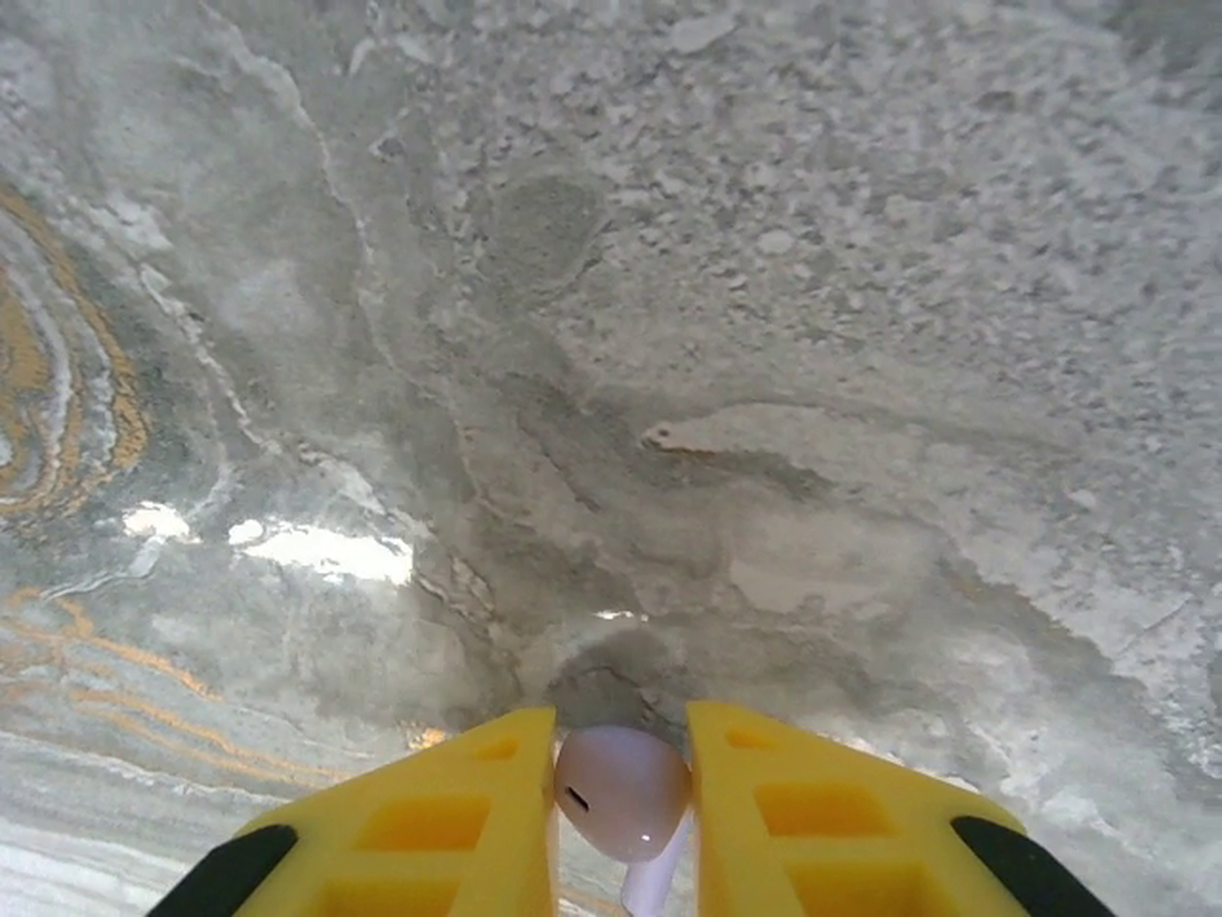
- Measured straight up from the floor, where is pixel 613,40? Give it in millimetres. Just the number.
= 0
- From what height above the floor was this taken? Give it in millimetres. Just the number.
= 77
